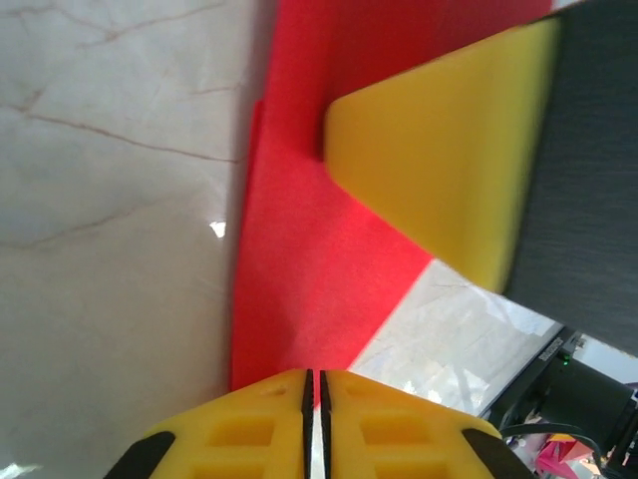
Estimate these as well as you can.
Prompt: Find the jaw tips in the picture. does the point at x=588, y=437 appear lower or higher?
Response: lower

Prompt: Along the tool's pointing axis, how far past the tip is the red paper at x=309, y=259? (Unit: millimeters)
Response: 12 millimeters

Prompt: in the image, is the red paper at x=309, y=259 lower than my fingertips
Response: no

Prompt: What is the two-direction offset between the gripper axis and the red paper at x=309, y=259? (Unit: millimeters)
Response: left by 2 millimeters, up by 28 millimeters

